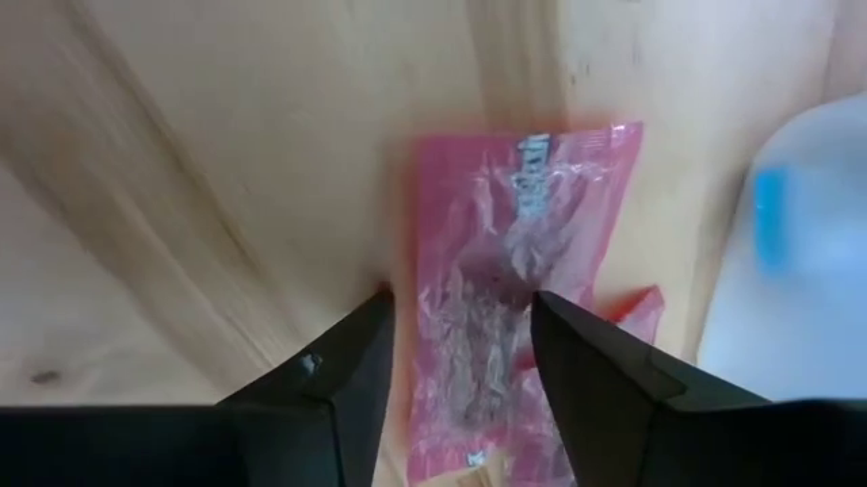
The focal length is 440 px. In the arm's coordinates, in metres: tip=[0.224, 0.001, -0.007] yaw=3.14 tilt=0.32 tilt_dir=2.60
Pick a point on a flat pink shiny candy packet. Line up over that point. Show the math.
Flat pink shiny candy packet: pixel (522, 257)
Where the gripper would land: (472, 312)
Offset right in the picture: about 0.013 m
Offset up in the picture: about 0.013 m
Picture right, in the arm's axes = (cos(yaw), sin(yaw)) = (cos(3.14), sin(3.14)) = (-1.000, 0.002)
Picture up, in the arm's axes = (-sin(yaw), cos(yaw)) = (-0.002, -1.000)
Move = offset right * picture right + offset up * picture up = 0.013 * (-1.000, 0.002) + 0.013 * (-0.002, -1.000) = (-0.013, -0.013) m
Goal = tip + move = (0.224, 0.001) + (-0.013, -0.013) = (0.211, -0.012) m
Distance to move = sqrt((-0.013)^2 + (-0.013)^2) = 0.018 m
Lined up before the move (within 0.02 m)? 0.018 < 0.02, so yes
